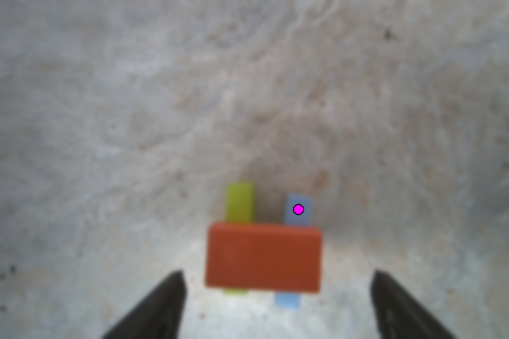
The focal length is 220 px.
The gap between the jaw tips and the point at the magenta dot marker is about 4 centimetres.
